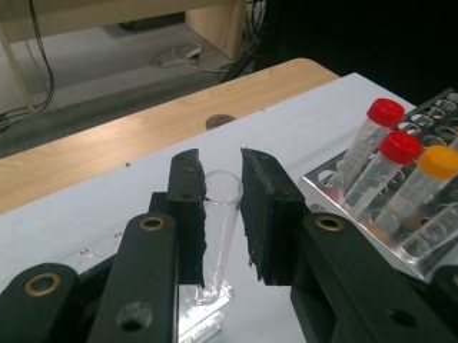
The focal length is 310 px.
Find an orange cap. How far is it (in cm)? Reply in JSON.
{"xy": [440, 162], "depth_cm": 18.6}
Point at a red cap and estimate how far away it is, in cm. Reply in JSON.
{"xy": [400, 145], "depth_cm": 18.6}
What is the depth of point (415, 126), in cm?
29.5
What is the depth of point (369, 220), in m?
0.221
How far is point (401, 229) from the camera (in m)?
0.217
